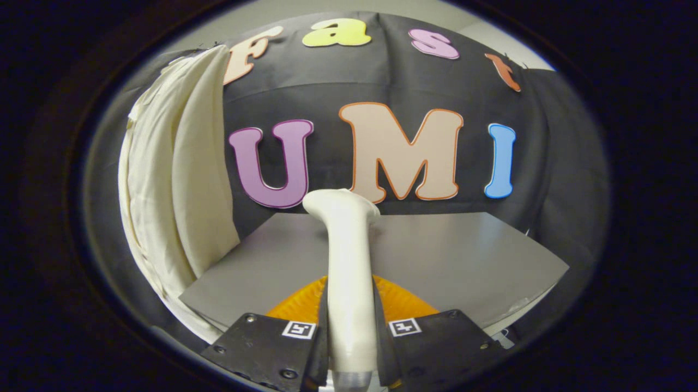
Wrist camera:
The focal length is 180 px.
more distant: the point at (240, 199) or the point at (414, 88) = The point at (240, 199)
farther one between the point at (238, 215) and the point at (468, 112) = The point at (238, 215)
depth reading for the point at (399, 181) = 47.6 centimetres
